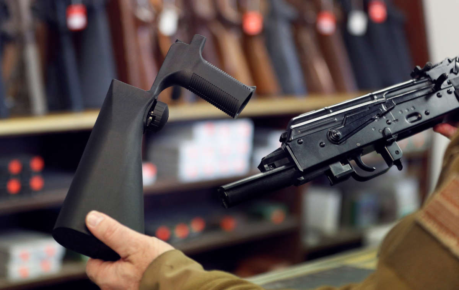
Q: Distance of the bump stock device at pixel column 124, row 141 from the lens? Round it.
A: roughly 35 in
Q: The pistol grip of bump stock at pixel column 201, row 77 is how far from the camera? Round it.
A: roughly 37 in
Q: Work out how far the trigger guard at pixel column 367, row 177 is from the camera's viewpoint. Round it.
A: roughly 39 in
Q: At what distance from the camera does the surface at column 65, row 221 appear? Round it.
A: roughly 33 in
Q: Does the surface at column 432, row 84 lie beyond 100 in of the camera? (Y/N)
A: N
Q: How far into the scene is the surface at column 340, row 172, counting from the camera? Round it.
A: roughly 39 in
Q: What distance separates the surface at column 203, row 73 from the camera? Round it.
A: roughly 37 in
